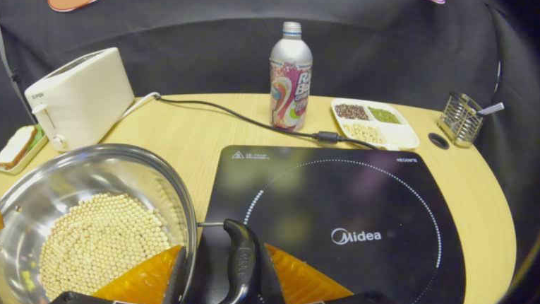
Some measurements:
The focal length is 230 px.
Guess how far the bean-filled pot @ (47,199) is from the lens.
About 17 cm
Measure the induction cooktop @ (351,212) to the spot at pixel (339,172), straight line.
About 6 cm
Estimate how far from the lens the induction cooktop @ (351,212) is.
About 20 cm
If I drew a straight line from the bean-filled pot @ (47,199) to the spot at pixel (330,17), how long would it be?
About 71 cm
